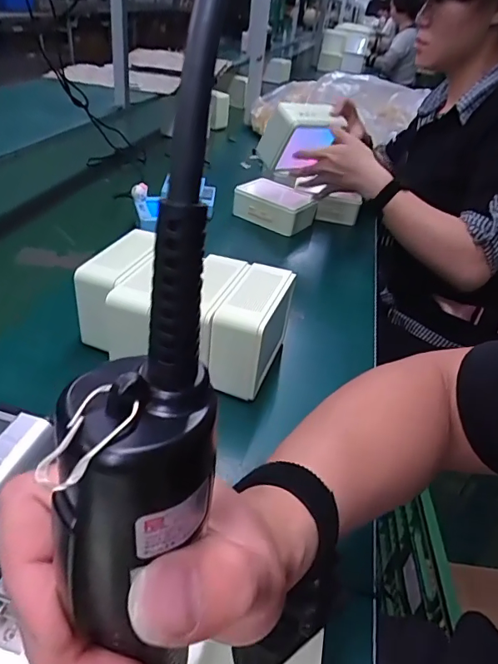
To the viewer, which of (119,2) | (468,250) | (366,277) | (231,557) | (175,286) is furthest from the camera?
(119,2)

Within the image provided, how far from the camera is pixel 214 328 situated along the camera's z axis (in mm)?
476

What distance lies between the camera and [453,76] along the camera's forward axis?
2.629 feet

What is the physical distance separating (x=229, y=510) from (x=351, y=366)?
2.447 ft

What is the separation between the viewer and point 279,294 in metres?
0.51

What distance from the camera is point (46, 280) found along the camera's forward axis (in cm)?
63.8

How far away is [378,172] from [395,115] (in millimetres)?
746

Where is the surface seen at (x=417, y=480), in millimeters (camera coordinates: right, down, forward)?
(110, 97, 308)

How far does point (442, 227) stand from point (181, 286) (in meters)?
0.69

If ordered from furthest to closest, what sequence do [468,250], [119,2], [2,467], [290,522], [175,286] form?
[119,2]
[468,250]
[2,467]
[290,522]
[175,286]

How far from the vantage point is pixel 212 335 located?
1.580 ft

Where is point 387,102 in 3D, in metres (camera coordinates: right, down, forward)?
(0.391, -0.647, 1.336)

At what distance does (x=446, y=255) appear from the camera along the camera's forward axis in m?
0.68

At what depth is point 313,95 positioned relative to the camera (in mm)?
1406

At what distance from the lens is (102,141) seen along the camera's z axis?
45.81 inches

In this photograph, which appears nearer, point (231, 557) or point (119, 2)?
point (231, 557)

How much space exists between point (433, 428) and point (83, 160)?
44.91 inches

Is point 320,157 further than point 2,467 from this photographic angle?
Yes

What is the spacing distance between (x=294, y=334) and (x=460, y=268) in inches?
11.36

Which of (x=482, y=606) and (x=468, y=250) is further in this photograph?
(x=482, y=606)

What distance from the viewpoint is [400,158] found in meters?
0.89

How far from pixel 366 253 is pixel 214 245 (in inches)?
11.31

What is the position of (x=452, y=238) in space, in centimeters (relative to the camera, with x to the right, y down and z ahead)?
(29.7, -13.6, 69.0)
